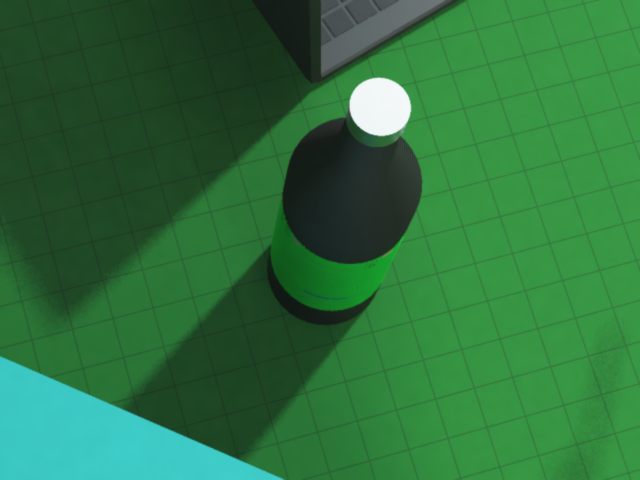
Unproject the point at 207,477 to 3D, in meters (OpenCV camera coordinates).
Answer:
(-0.049, 0.104, 0.726)

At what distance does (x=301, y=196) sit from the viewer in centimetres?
90.3

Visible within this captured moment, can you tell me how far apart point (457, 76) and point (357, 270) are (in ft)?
0.785

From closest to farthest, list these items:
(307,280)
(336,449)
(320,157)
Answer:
1. (320,157)
2. (307,280)
3. (336,449)

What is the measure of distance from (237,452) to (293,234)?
18.3cm

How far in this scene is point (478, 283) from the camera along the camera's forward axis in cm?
110.4

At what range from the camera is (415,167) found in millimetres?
912

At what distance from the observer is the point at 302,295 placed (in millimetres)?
1031

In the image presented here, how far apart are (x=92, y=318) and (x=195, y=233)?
0.088 m

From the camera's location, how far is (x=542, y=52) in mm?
1156

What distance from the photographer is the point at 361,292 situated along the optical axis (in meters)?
1.019

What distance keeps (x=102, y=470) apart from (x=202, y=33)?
0.480m

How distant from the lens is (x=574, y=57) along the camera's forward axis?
45.55 inches

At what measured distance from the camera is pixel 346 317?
107.6cm

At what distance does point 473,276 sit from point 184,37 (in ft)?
0.842

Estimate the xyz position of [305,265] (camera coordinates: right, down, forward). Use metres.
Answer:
(-0.009, 0.015, 0.972)

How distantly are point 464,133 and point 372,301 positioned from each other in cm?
13.6

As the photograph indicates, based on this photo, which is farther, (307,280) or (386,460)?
(386,460)

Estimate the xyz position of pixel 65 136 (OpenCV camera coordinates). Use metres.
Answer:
(-0.170, -0.069, 1.107)

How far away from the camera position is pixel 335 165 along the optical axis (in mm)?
870

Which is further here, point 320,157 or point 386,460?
point 386,460

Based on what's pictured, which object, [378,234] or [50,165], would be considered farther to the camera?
[50,165]

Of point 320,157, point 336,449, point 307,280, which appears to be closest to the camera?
point 320,157
